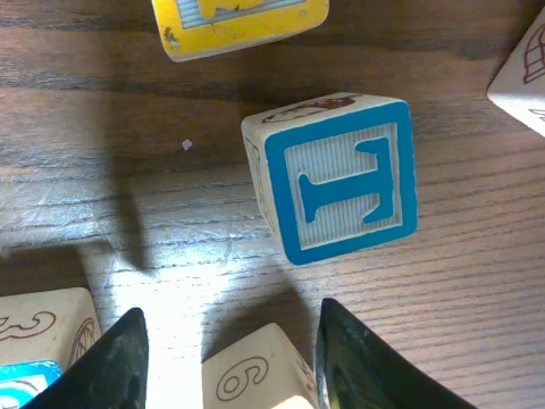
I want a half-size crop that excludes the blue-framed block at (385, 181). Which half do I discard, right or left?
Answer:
Right.
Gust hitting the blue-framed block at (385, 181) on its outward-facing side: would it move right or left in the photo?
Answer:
Left.
